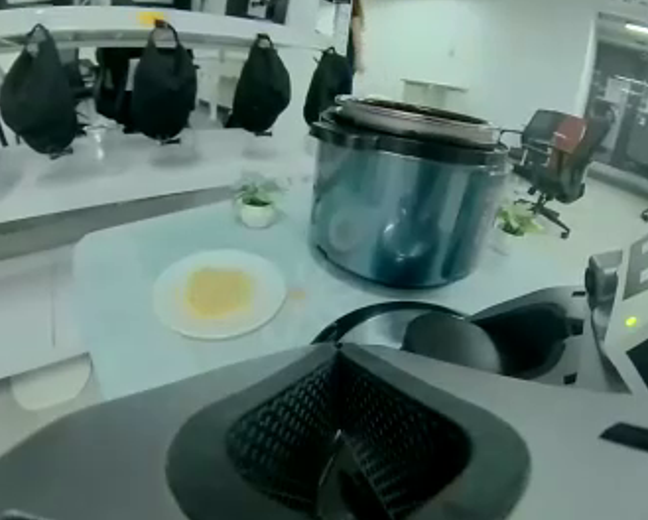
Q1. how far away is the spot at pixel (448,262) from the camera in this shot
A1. About 342 mm from the camera.

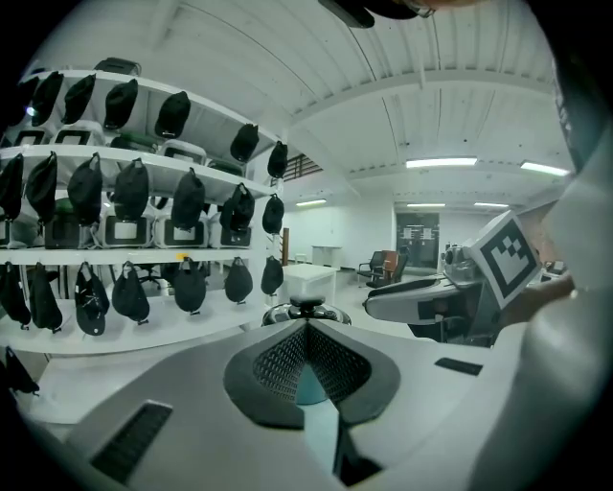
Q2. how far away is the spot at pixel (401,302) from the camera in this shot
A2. About 118 mm from the camera.

